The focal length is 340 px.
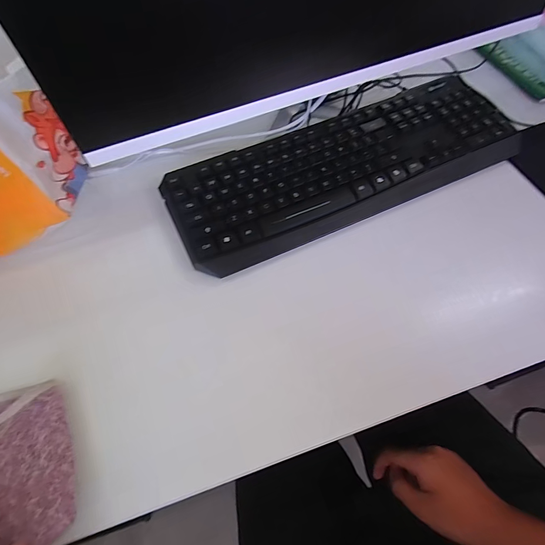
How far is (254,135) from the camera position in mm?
484

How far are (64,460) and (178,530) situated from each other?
0.830 meters

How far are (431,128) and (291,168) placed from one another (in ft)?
0.623

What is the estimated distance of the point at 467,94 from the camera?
0.462 metres

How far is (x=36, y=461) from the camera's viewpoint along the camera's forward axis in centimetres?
26.6

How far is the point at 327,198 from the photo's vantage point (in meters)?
0.387

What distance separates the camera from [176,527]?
0.905m

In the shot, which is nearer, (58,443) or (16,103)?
(58,443)

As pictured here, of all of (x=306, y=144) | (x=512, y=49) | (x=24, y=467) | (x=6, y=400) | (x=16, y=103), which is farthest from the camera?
(x=512, y=49)

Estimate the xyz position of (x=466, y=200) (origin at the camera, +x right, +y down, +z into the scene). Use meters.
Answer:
(0.276, -0.102, 0.488)

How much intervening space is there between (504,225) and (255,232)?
0.339m

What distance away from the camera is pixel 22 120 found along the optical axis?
0.341 m

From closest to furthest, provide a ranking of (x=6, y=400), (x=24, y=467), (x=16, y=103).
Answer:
(x=24, y=467)
(x=6, y=400)
(x=16, y=103)

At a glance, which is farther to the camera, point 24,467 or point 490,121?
point 490,121

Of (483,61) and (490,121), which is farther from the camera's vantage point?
(483,61)

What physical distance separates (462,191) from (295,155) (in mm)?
255

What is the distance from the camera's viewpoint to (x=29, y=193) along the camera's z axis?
1.159ft

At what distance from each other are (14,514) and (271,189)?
0.357 m

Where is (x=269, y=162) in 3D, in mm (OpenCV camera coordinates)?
(-3, -130, 408)

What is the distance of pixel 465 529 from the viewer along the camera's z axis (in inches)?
13.16

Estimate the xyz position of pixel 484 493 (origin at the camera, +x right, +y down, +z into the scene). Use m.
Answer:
(0.216, 0.225, 0.351)

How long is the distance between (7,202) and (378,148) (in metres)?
0.417

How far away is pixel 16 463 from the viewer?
0.867 ft
